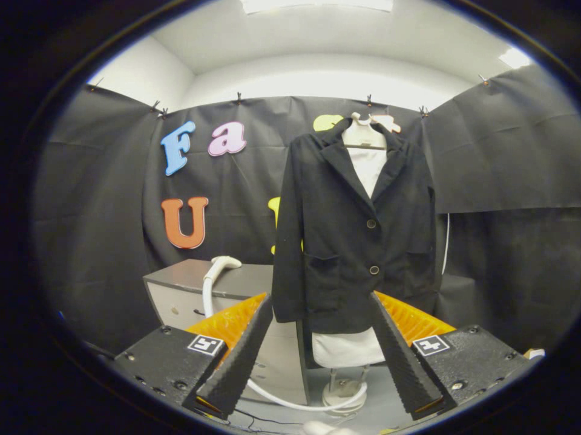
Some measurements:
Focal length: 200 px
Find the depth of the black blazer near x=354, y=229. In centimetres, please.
approximately 41.4 cm
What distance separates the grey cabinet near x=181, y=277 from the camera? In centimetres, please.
approximately 53.0 cm
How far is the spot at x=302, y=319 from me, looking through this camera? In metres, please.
approximately 0.429 m
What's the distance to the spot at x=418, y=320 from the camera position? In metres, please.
approximately 0.082 m
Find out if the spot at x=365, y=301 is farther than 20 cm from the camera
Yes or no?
yes
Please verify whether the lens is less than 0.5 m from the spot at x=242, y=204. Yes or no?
no
